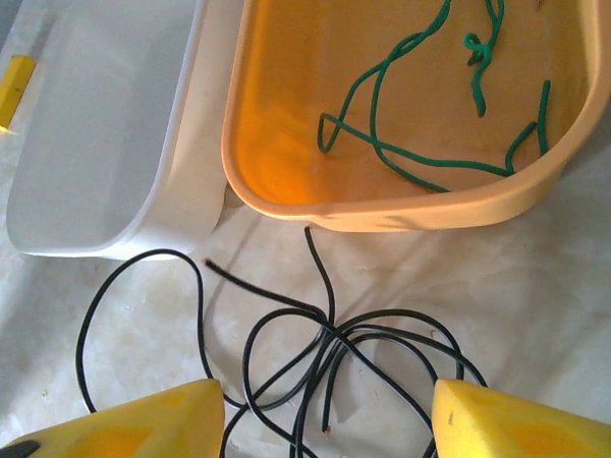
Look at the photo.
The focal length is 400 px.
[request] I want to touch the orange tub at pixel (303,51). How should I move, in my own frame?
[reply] 1.4 centimeters left, 7.5 centimeters up and 22.0 centimeters forward, relative to the hand.
